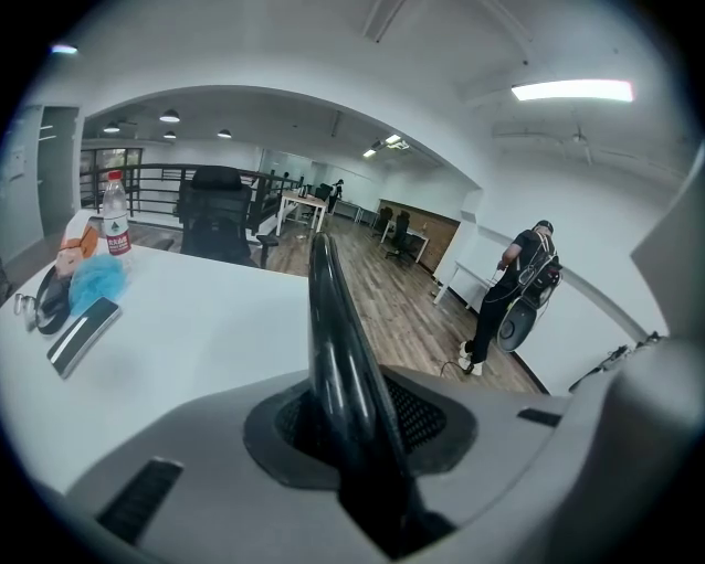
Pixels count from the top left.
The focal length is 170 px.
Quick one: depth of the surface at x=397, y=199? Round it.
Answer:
About 5.7 metres.
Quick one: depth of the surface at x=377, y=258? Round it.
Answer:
About 3.7 metres.
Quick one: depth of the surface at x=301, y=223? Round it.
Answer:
About 4.3 metres.
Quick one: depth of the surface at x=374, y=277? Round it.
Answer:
About 2.7 metres.
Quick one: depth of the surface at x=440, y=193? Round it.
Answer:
About 4.0 metres.
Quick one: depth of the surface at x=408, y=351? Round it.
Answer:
About 1.5 metres.
